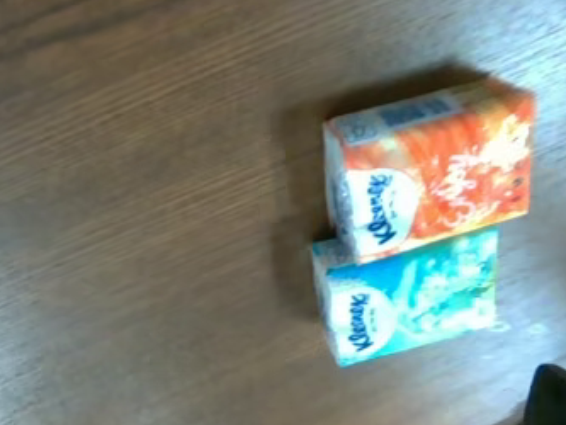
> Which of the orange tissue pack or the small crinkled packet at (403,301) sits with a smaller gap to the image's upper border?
the orange tissue pack
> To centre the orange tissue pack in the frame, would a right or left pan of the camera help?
right
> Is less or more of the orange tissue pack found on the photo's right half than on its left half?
more
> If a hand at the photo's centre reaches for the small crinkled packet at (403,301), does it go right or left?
right
